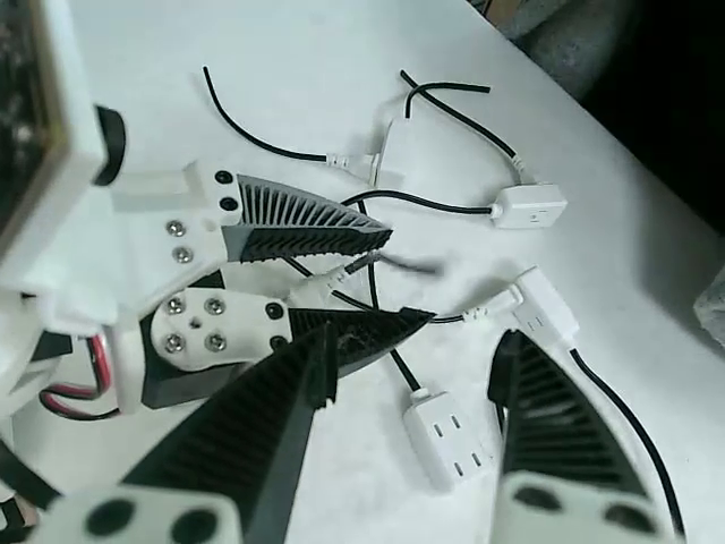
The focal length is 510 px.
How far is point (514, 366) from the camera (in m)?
0.113
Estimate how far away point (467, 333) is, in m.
0.339
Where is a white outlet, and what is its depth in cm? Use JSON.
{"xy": [448, 435], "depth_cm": 29.0}
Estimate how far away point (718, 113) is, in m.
0.398
